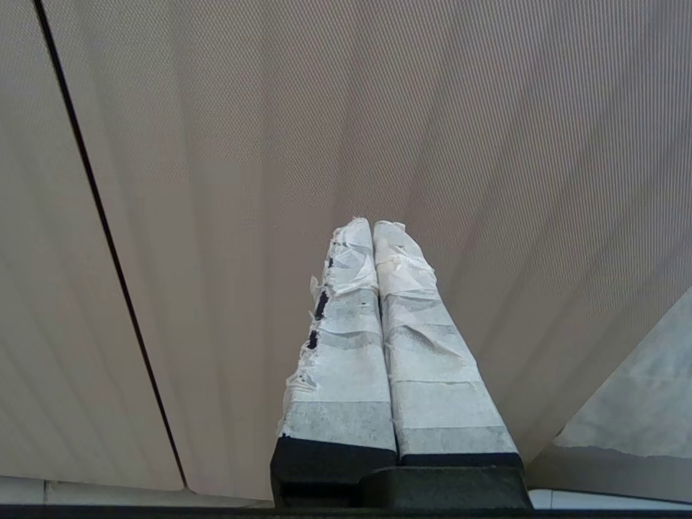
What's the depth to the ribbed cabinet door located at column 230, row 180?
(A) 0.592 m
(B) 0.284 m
B
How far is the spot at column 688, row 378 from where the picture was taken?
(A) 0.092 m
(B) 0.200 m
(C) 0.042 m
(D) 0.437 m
D
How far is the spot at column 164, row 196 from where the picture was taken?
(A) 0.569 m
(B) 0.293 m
B
